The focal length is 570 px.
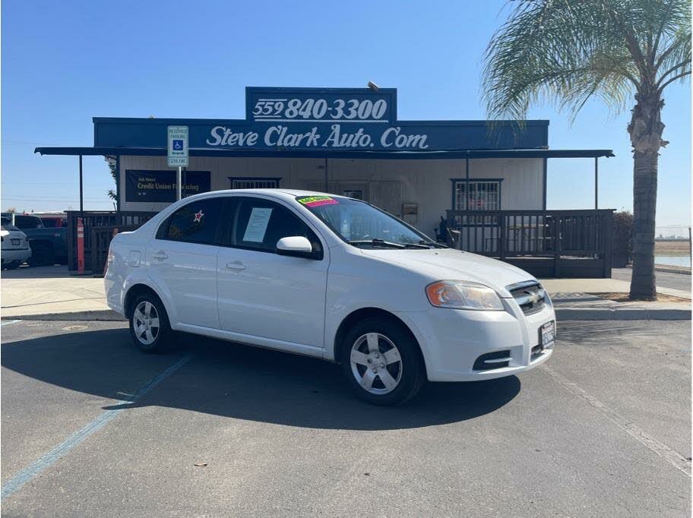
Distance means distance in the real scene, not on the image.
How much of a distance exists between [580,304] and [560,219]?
164 inches

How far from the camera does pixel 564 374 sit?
5.63 m

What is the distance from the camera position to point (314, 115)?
51.8 ft

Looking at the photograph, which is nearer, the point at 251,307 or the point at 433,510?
the point at 433,510

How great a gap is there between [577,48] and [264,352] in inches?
280

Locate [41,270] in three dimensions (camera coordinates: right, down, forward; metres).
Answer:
(-8.22, 0.30, 15.41)

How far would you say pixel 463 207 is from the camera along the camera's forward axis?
1714 centimetres

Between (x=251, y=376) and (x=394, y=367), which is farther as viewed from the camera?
(x=251, y=376)

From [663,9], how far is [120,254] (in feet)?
28.6

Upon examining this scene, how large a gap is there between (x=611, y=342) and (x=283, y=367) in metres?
4.11

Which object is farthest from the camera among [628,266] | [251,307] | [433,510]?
[628,266]

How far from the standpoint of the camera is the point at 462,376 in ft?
13.8

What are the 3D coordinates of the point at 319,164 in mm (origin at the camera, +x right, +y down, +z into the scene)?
(-812, -2848, 17219)

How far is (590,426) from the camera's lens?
13.9 ft

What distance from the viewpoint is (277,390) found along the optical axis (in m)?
4.99

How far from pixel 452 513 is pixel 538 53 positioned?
8.56 m

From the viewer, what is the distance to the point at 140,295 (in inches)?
243

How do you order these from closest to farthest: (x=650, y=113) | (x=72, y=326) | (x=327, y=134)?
1. (x=72, y=326)
2. (x=650, y=113)
3. (x=327, y=134)

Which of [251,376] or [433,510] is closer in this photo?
[433,510]

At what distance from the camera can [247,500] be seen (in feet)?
10.1

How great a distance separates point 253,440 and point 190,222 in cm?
277

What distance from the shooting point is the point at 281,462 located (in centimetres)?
355

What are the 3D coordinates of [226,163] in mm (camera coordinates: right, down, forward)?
(-3599, -2850, 17094)
